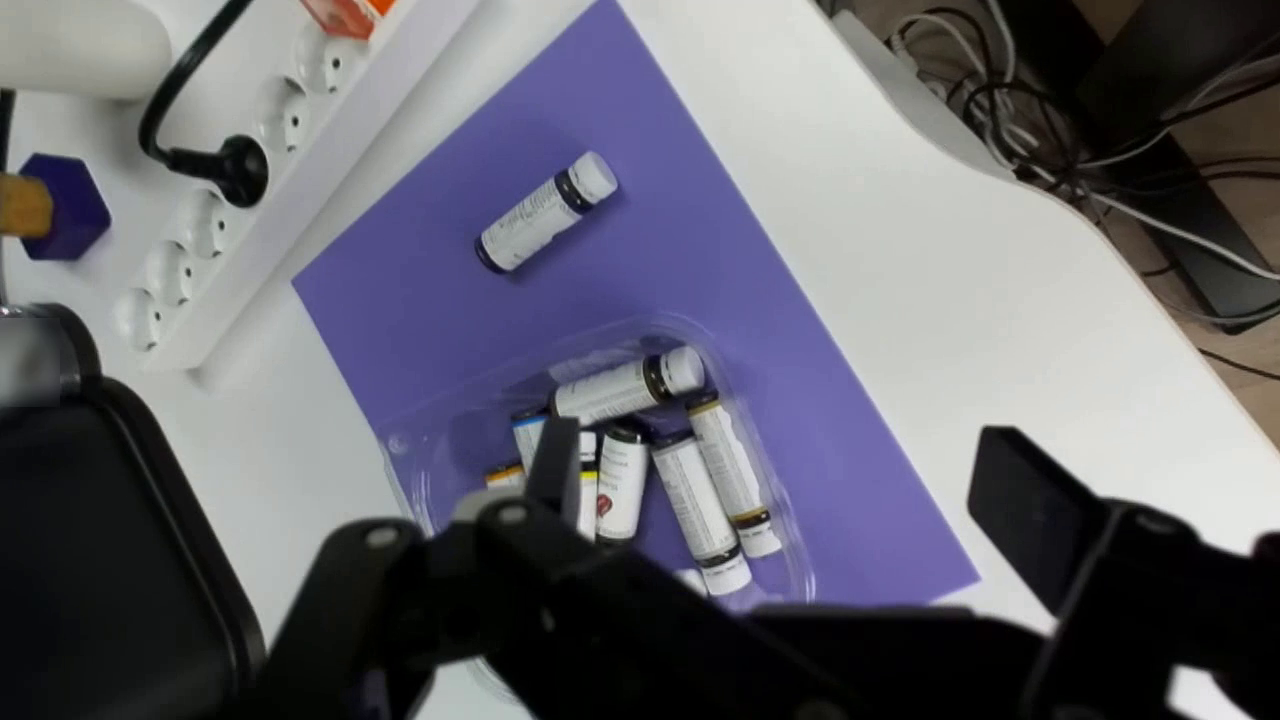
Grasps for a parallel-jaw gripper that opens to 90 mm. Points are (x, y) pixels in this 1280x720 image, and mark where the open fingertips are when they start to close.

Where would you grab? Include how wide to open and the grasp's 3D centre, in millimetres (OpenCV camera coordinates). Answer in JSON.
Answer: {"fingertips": [[532, 181], [574, 253]], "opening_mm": 44, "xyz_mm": [-46, -75, 376]}

